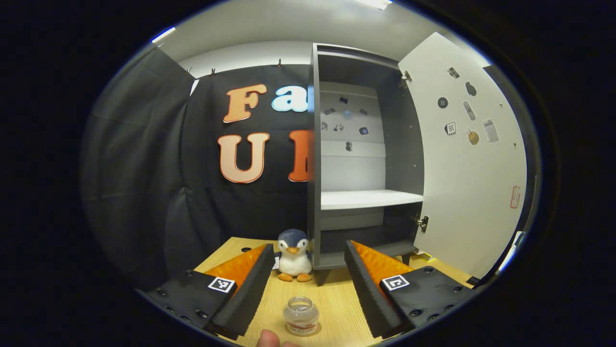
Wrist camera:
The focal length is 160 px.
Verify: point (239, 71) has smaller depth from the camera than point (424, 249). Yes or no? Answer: no
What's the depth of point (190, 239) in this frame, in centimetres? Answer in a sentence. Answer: Point (190, 239) is at a depth of 65.7 cm.
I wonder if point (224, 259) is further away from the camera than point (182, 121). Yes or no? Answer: no
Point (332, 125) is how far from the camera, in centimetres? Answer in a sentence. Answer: The depth at point (332, 125) is 65.9 cm.
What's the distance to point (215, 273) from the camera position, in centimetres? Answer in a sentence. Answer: The distance between the lens and point (215, 273) is 7.6 cm.
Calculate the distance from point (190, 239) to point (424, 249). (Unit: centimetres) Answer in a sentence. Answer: Point (190, 239) and point (424, 249) are 114.2 cm apart.
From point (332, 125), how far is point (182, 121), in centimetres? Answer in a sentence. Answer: Measured point to point, point (332, 125) and point (182, 121) are 96.5 cm apart.
